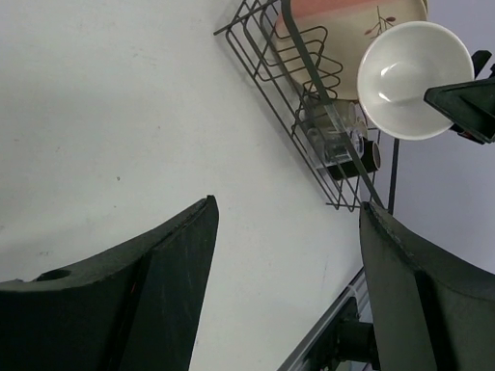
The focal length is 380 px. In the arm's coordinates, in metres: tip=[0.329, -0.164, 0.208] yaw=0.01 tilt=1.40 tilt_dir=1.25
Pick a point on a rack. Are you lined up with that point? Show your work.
Rack: pixel (251, 34)
Where the gripper would land if lowered straight down: (17, 231)
Offset right in the image: about 0.213 m
Offset up in the image: about 0.288 m
Image right, in the arm's axes = (cos(yaw), sin(yaw)) = (cos(0.01), sin(0.01)) = (1.000, 0.010)
Image up, in the arm's axes = (-sin(yaw), cos(yaw)) = (-0.010, 1.000)
Move = offset right * image right + offset up * image up = 0.213 * (1.000, 0.010) + 0.288 * (-0.010, 1.000) = (0.210, 0.290) m
New position = tip + move = (0.329, -0.164) + (0.210, 0.290) = (0.539, 0.126) m
Distance to move = sqrt(0.210^2 + 0.290^2) = 0.358 m
Lined up (within 0.02 m)? 0.358 >= 0.02, so no
